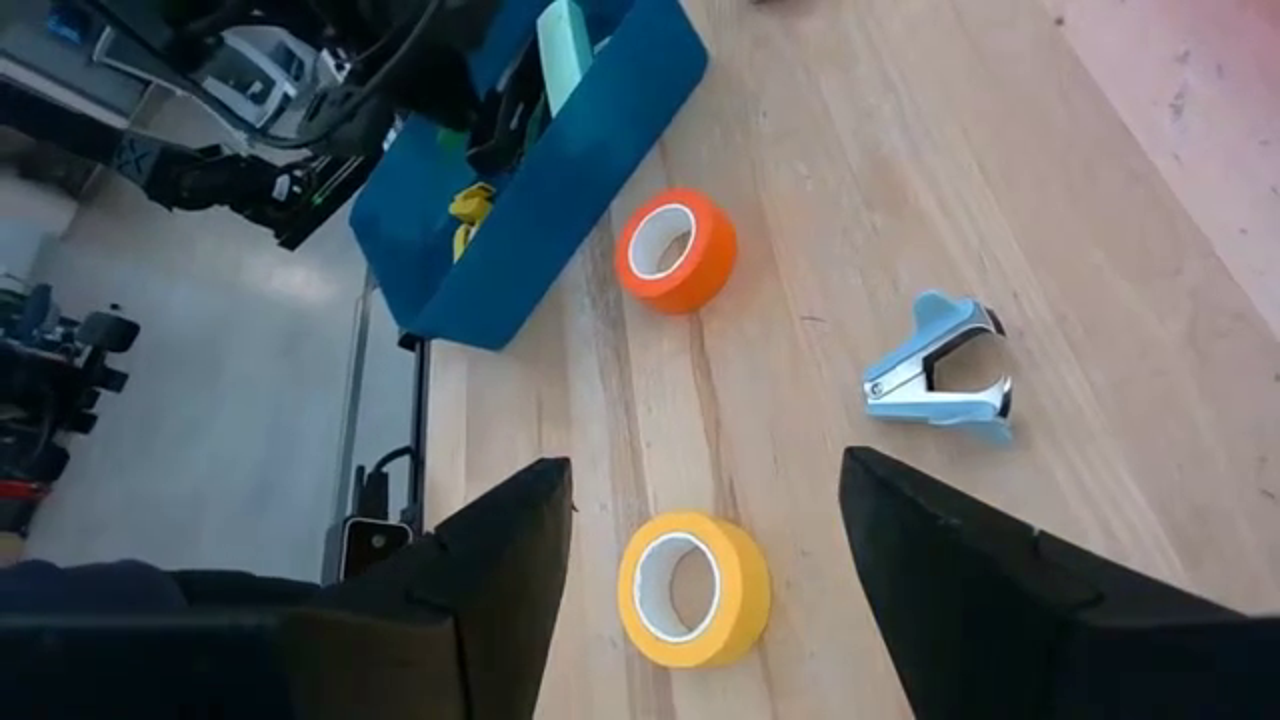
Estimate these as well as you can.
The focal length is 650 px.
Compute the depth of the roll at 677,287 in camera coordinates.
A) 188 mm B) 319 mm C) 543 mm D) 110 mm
B

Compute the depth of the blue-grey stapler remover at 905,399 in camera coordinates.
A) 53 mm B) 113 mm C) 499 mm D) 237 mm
D

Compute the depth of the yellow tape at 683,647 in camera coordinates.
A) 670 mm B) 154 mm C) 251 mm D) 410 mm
C

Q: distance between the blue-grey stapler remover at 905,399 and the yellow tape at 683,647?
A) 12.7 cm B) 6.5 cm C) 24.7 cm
A

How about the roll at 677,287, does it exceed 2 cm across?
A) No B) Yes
B

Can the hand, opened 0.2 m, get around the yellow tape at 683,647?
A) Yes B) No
A

